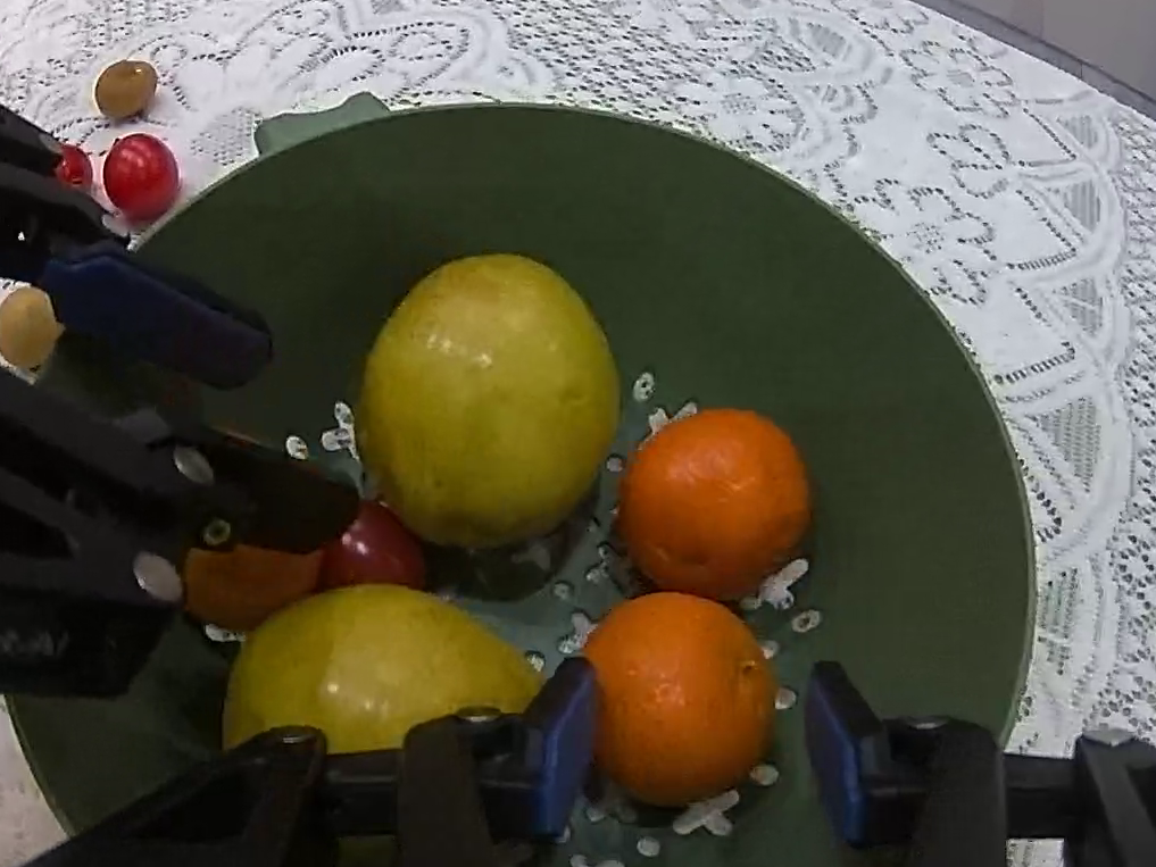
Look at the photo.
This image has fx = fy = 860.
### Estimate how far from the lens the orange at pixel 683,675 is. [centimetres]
It's roughly 16.7 centimetres from the lens.

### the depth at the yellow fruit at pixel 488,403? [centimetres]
Depth: 17.5 centimetres.

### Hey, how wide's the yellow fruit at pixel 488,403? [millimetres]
60 millimetres, roughly.

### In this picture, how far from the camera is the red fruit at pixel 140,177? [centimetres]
Depth: 23.4 centimetres.

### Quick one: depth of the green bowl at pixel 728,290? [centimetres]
Around 20.6 centimetres.

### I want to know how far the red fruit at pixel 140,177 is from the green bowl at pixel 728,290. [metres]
About 0.211 metres apart.

